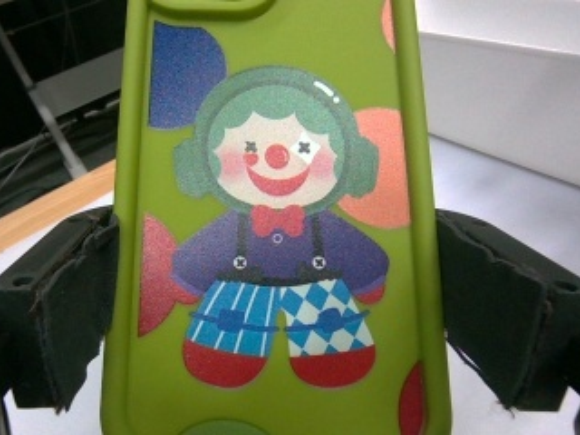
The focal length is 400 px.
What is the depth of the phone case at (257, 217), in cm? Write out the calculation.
Real size ~ 6.6 cm
Opposite edges: (120, 217), (434, 217)
Size in pixels = 434 - 120 = 314 px
Depth = focal length * real size / size in pixels = 400 * 6.6 / 314 = 8.4 cm
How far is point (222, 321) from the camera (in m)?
0.080
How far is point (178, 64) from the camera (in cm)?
9.1
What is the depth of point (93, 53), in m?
1.773
